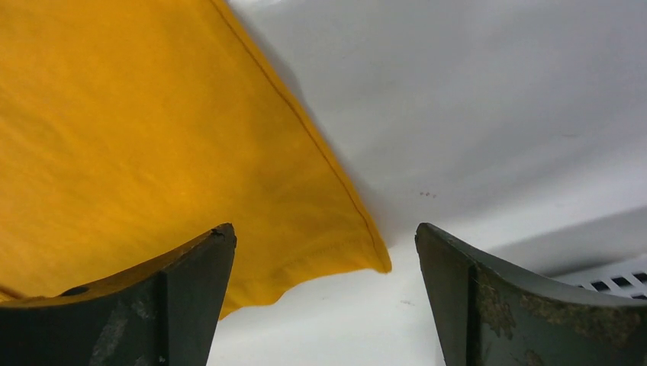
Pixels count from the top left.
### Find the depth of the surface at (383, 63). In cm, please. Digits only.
13.0

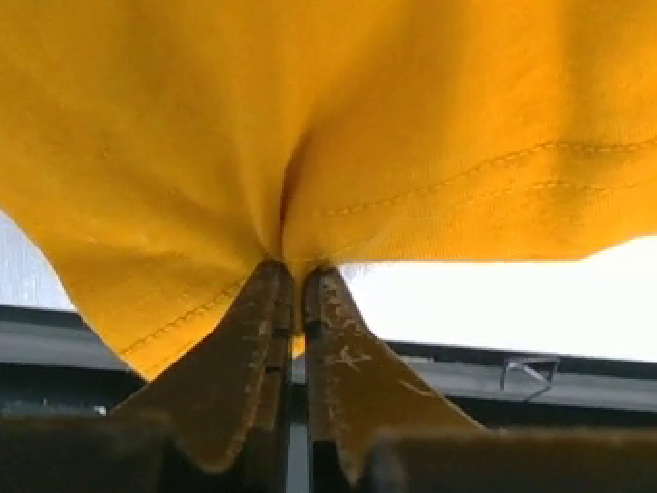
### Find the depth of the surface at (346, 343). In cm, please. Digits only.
10.5

